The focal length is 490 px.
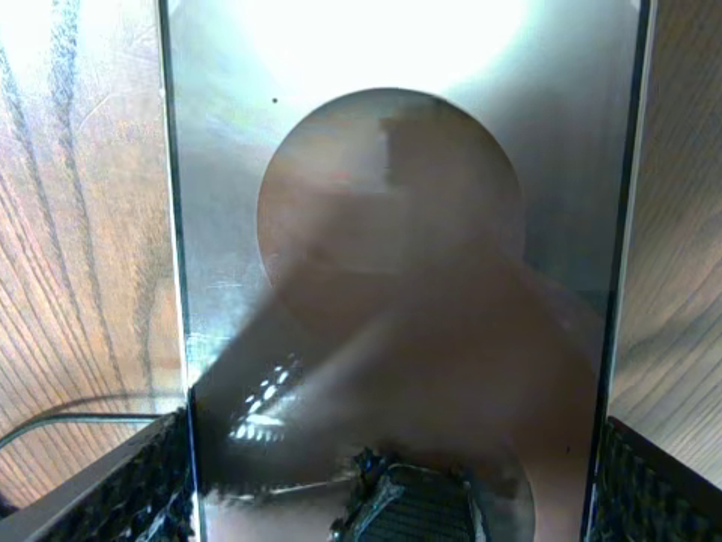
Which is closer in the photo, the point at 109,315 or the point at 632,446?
the point at 632,446

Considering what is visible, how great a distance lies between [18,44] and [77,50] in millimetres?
17

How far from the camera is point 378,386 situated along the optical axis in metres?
0.088

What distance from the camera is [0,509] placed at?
364 mm

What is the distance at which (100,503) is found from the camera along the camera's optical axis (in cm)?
6.8

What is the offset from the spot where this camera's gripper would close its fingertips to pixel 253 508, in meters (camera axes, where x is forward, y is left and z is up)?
(0.001, 0.028, -0.012)

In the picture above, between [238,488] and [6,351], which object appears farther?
[6,351]

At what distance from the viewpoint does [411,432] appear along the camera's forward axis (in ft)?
0.294

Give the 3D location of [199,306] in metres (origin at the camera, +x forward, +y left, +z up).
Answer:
(0.086, 0.027, -0.006)

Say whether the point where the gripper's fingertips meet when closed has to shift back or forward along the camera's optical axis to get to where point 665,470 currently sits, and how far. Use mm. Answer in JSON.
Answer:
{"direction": "back", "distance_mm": 28}

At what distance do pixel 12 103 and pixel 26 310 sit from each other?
10.5cm

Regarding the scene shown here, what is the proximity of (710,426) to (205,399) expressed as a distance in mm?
359

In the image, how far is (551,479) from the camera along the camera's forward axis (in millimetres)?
90

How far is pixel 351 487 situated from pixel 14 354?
9.31 inches

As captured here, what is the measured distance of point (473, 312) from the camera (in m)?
0.083

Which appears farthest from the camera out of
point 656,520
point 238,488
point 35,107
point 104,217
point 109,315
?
point 109,315

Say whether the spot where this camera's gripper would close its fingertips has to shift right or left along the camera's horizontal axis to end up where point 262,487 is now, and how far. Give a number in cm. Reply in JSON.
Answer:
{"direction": "left", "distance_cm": 2.6}

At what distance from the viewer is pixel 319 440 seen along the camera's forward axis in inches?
3.59

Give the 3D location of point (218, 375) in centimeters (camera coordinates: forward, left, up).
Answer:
(8.9, 2.5, -1.9)

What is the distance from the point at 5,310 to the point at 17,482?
0.175 meters

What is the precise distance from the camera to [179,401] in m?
0.284

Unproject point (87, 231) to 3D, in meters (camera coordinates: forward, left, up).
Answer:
(0.206, 0.109, 0.016)

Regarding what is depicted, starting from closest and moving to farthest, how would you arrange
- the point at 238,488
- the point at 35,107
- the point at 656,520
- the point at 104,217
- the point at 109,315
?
the point at 656,520 → the point at 238,488 → the point at 35,107 → the point at 104,217 → the point at 109,315

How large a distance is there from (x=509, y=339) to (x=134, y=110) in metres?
0.150

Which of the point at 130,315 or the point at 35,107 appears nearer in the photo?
the point at 35,107

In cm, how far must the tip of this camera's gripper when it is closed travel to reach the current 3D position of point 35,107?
16.4

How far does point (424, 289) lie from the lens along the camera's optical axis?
0.082m
